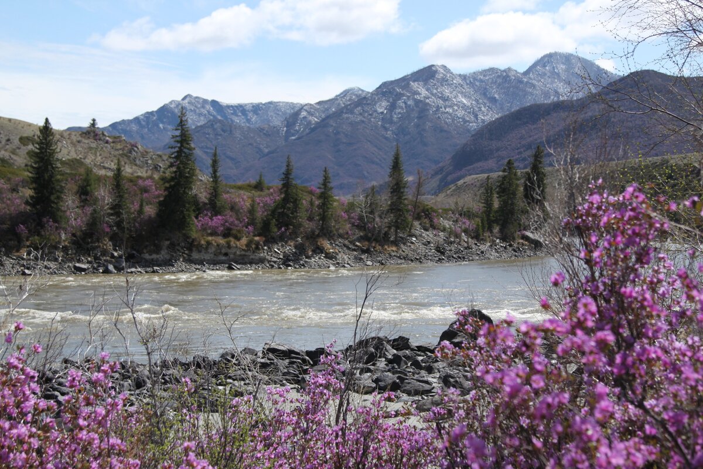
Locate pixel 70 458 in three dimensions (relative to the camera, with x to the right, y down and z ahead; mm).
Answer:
(-1841, 1466, 3422)

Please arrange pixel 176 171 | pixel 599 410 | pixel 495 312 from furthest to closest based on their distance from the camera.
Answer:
pixel 176 171, pixel 495 312, pixel 599 410

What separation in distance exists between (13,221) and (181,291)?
20.3 meters

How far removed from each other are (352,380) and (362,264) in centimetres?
4121

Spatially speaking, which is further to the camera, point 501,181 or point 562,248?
point 501,181

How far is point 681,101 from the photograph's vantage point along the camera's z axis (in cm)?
821

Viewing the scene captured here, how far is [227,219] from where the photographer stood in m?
47.7

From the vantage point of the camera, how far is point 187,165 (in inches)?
1770

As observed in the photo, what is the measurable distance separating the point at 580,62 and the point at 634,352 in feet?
22.0

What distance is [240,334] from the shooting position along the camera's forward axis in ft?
56.4

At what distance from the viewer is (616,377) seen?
2383mm

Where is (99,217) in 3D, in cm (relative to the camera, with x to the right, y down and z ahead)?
(-1996, -137, 4150)

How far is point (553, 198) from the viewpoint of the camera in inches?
232

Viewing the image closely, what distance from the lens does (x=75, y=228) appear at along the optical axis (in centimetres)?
4084

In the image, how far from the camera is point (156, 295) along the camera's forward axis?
84.6 feet

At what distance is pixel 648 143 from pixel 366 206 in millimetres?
49709

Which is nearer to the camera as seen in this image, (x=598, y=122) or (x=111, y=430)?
(x=111, y=430)

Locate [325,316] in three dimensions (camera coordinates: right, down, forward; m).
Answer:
(-1.02, 3.19, 20.42)

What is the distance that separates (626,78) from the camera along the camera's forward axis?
24.6 feet

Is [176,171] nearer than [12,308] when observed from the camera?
No

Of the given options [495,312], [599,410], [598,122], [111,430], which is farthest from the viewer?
[495,312]

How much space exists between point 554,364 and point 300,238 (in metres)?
44.8

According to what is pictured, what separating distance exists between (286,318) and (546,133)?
49.4 ft
